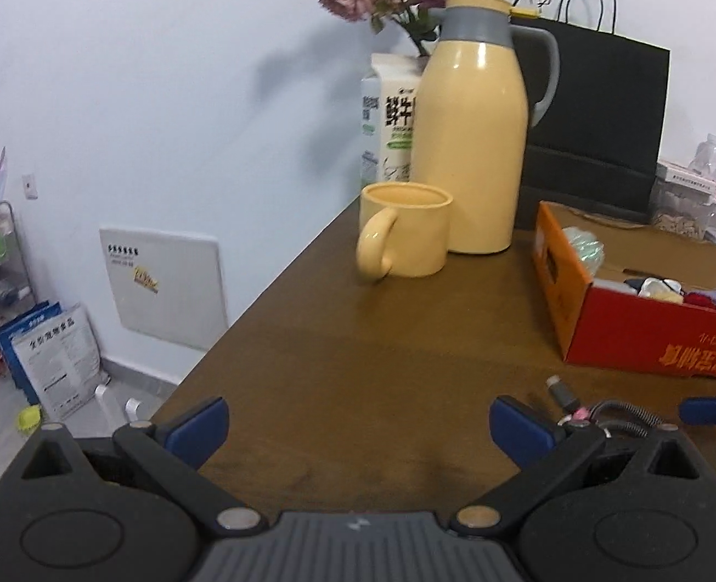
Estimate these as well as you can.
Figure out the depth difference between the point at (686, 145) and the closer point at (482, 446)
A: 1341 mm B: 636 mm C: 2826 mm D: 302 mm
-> D
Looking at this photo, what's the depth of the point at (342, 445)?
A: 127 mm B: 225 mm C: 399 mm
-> B
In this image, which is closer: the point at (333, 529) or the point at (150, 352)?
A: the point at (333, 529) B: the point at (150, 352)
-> A
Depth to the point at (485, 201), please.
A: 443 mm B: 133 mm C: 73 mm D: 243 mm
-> A
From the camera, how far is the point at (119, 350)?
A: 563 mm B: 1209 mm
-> B
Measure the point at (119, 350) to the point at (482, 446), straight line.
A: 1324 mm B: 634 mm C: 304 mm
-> A
